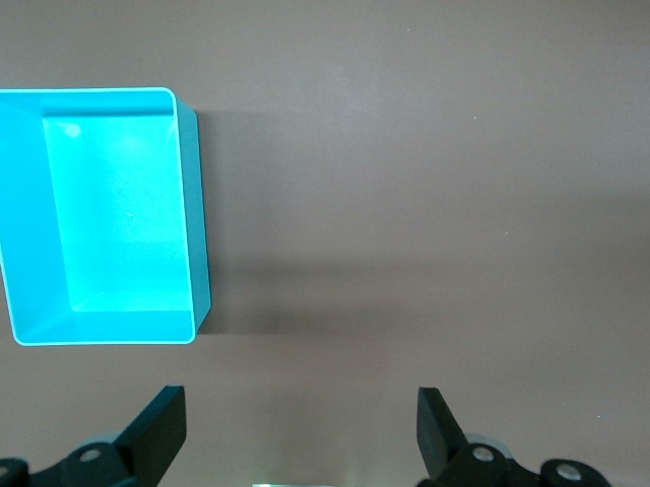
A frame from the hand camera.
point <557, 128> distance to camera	55.9 centimetres.
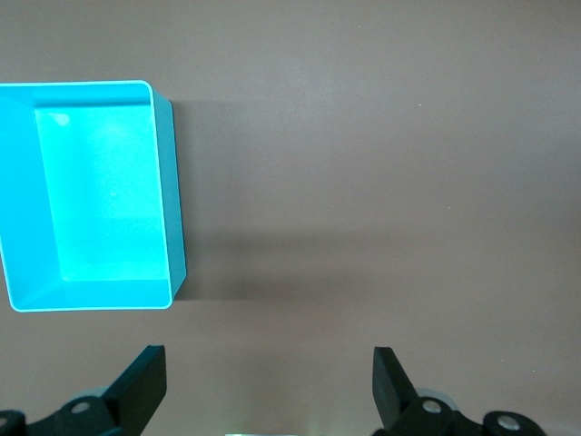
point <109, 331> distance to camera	63.9 centimetres.
